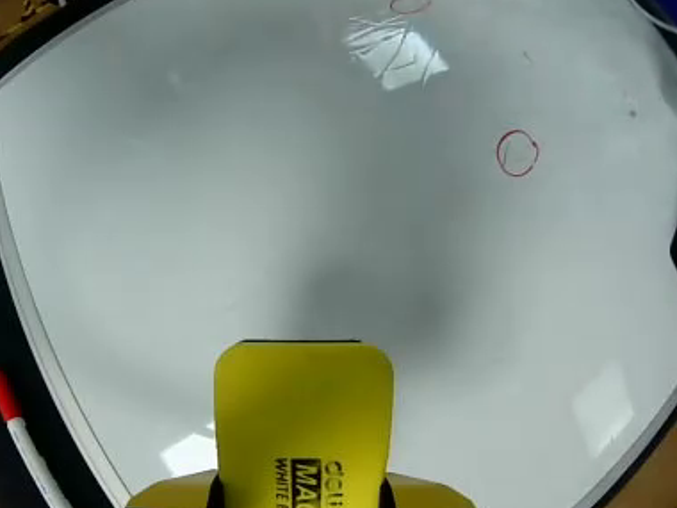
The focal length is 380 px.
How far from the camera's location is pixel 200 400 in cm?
18.9

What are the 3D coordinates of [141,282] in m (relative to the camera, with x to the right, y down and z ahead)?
(-0.116, 0.014, 0.200)

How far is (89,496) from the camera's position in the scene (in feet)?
0.551

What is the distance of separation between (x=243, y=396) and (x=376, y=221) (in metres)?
0.154

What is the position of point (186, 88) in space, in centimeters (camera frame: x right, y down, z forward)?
(-10.2, -12.1, 23.2)

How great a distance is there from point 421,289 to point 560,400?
5.14 inches

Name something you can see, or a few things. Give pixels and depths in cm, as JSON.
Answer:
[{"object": "yellow eraser", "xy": [305, 416], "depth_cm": 8.8}]

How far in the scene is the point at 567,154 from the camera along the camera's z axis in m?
0.256

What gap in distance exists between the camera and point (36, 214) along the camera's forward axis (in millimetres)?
201

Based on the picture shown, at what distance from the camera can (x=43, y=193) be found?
0.205 m

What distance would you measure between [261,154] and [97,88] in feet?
0.499

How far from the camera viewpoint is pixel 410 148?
23.7cm

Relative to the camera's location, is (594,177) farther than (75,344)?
Yes

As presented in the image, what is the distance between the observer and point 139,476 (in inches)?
6.81

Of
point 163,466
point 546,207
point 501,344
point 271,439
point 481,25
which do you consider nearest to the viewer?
point 271,439

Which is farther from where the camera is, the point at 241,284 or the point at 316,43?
the point at 316,43

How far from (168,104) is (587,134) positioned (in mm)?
333

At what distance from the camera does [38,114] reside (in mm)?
218
